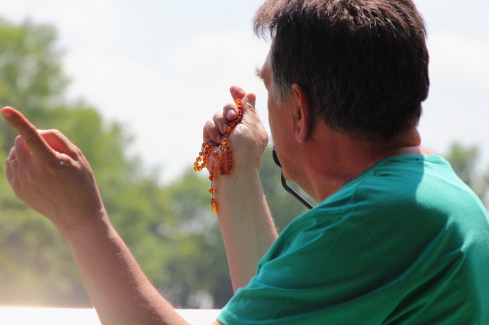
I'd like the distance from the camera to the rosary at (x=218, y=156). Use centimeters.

127.1

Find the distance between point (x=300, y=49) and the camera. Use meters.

1.032

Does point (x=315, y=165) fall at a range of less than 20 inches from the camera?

no

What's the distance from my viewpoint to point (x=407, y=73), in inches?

40.1

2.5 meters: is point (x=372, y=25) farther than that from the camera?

no

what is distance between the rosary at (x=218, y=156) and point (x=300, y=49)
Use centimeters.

27.7

